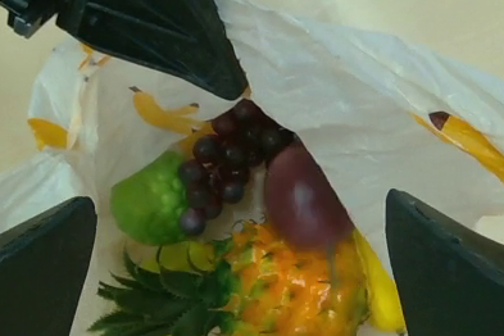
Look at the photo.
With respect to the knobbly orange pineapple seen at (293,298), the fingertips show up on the left side of the frame.
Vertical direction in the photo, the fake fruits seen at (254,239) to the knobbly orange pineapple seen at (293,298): down.
